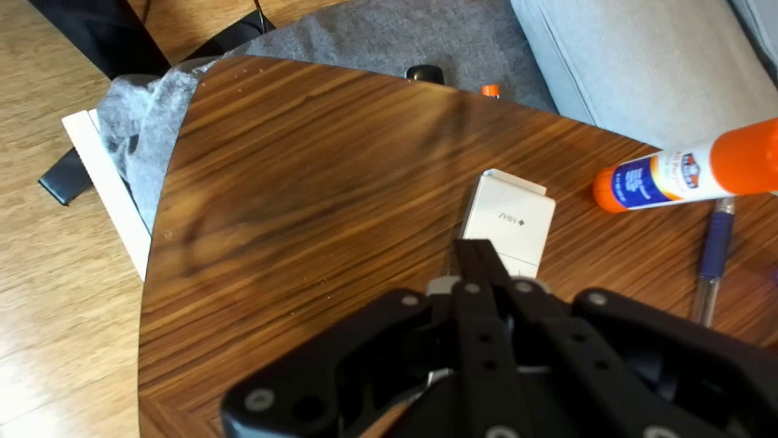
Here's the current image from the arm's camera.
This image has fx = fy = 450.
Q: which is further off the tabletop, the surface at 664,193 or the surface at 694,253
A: The surface at 664,193 is higher.
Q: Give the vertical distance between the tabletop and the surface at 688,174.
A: Its height is 67 mm.
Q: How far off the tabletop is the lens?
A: The camera is at 233 mm.
